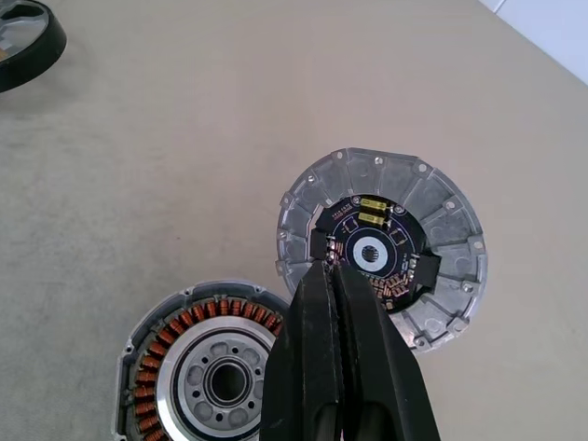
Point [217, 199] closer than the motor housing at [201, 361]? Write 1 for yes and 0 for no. 0
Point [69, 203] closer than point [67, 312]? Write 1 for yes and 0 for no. 0
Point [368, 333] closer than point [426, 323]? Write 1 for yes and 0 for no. 1
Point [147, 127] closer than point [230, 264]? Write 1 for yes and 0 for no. 0
